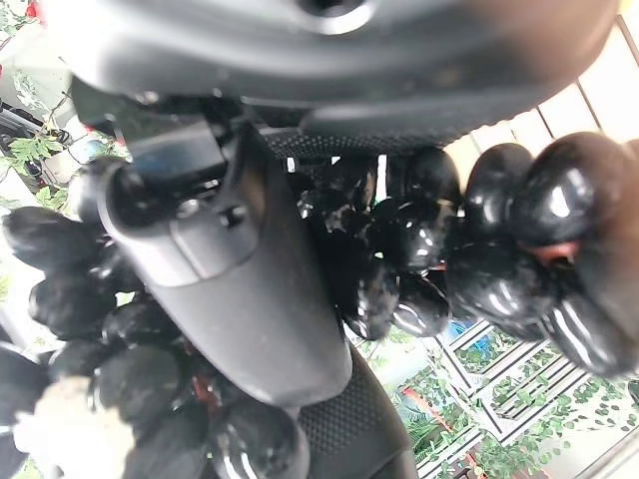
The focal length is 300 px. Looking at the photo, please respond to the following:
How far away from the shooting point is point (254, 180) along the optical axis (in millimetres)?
60

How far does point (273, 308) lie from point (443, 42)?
0.058 m

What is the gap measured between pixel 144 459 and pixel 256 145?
8.9cm

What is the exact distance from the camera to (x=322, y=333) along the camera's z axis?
0.079 metres

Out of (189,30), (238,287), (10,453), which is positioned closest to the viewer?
(189,30)

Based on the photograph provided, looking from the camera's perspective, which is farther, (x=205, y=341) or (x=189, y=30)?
(x=205, y=341)

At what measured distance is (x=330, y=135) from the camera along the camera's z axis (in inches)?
2.68

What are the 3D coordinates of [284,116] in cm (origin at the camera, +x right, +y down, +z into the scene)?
(-0.7, -2.7, 6.1)

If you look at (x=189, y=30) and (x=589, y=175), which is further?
(x=589, y=175)

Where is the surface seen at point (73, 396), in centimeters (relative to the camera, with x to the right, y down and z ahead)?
(-7.0, 4.3, 8.6)

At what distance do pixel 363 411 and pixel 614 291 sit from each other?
0.374 ft

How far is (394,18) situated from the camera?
0.041m

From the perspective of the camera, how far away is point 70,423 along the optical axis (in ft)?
0.275

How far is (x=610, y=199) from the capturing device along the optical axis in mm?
76

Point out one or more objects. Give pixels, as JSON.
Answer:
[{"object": "grapes", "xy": [409, 250]}]

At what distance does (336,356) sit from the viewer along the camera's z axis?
0.083 meters

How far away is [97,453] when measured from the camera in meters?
0.082
